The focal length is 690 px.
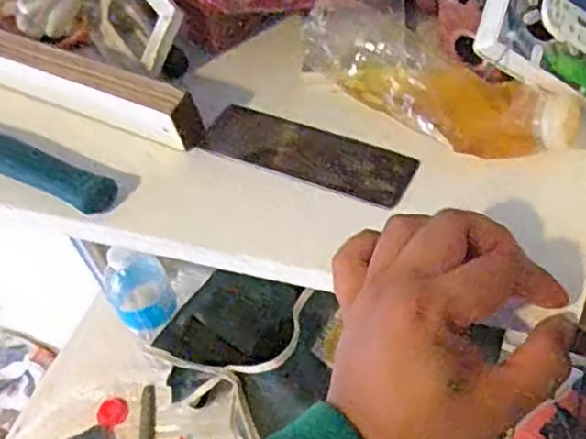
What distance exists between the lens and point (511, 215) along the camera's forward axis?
0.368 metres

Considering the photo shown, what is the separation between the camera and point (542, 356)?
296 millimetres

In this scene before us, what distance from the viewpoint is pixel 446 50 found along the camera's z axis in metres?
0.428

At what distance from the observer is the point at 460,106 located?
403 millimetres

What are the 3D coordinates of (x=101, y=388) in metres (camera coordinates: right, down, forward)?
(-0.267, 0.237, 1.014)

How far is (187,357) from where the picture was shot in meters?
0.875

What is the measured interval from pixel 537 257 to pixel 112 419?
79.2 centimetres

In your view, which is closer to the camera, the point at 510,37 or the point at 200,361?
the point at 510,37

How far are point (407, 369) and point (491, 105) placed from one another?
0.610 ft

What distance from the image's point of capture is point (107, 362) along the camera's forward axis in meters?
1.025

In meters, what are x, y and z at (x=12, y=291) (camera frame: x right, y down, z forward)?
(-0.677, 0.174, 1.763)

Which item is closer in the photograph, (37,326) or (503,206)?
(503,206)

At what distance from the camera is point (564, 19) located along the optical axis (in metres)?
0.367

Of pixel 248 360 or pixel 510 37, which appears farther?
pixel 248 360

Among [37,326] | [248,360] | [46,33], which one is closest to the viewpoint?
[46,33]

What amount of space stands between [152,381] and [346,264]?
0.742 metres

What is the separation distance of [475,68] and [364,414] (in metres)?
0.239

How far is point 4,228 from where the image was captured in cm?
165.9

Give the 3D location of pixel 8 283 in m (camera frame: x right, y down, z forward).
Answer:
(-0.682, 0.153, 1.753)

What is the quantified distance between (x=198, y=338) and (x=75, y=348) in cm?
26.5

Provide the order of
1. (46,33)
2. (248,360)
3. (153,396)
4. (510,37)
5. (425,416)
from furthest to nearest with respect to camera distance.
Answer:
(153,396), (248,360), (46,33), (510,37), (425,416)

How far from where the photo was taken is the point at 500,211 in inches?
14.59

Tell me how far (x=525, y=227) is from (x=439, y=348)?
11.1 centimetres
